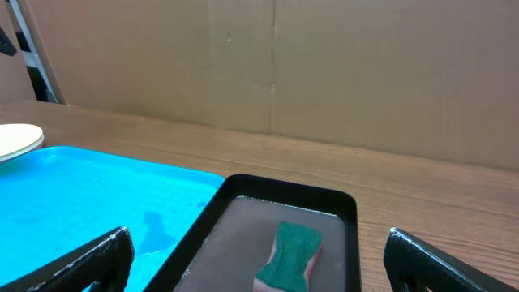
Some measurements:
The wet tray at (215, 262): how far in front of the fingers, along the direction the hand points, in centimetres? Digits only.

14.8

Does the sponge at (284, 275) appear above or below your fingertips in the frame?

below

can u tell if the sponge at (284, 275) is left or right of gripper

right

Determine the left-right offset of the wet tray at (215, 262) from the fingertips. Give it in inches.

1.9 to the left

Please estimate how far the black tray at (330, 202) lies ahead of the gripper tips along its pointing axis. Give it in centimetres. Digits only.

23.8

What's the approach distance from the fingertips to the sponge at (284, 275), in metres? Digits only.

0.112

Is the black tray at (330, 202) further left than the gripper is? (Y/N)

N

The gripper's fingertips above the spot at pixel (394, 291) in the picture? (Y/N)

Y

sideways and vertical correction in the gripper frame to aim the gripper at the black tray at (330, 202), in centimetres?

10.3 to the right, then 16.0 down

